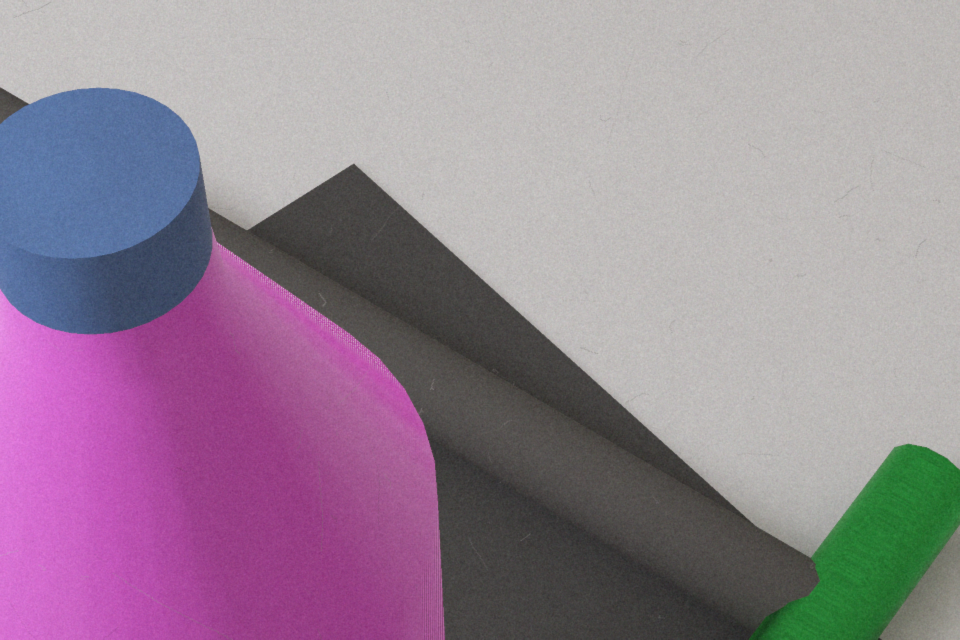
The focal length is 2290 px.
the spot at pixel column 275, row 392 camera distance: 327 mm
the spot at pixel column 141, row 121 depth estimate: 306 mm
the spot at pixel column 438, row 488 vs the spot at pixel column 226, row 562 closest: the spot at pixel column 226, row 562
